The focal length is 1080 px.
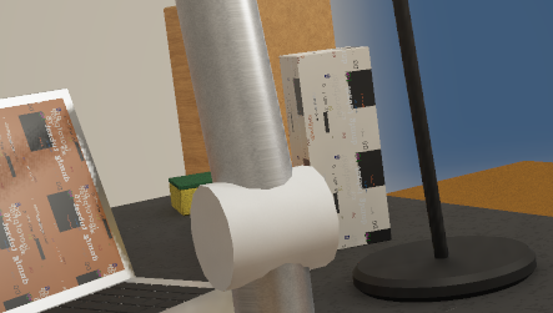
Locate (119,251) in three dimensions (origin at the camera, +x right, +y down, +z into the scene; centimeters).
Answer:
(-14.2, 8.6, 99.5)

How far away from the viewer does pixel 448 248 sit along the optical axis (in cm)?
91.1

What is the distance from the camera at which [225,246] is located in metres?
0.536

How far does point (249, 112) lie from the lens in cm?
54.7

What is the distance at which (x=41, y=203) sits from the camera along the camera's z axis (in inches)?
37.48

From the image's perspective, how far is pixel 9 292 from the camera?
35.52 inches

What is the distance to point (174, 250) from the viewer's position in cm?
115.7

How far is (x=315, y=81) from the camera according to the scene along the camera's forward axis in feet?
3.365

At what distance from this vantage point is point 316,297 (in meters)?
0.884

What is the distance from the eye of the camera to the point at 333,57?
40.47 inches
